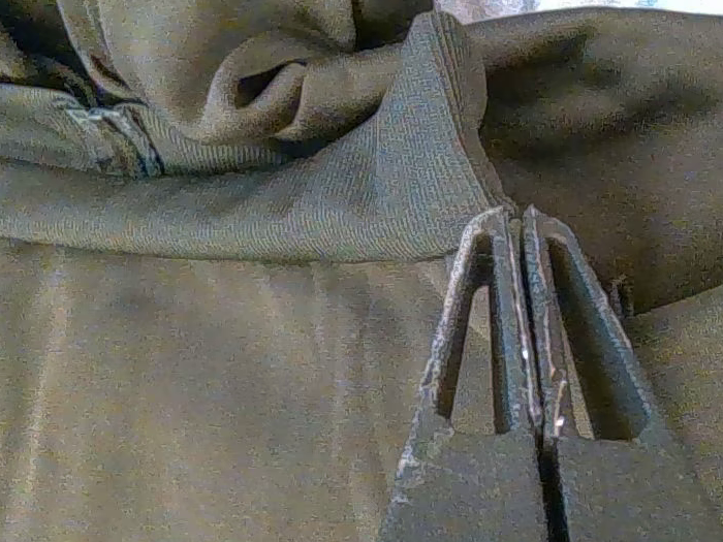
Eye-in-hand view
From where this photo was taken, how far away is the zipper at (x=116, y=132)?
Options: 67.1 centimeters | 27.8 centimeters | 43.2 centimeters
27.8 centimeters
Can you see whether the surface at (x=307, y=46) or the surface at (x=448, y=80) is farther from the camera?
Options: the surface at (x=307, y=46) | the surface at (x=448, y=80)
the surface at (x=307, y=46)
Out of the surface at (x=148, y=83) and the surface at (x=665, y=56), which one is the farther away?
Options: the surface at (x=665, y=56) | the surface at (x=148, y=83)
the surface at (x=148, y=83)
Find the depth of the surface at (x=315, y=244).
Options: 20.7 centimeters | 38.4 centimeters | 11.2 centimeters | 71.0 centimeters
20.7 centimeters
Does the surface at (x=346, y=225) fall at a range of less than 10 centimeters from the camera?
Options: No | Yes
No
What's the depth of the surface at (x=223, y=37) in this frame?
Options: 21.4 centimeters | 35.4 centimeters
21.4 centimeters
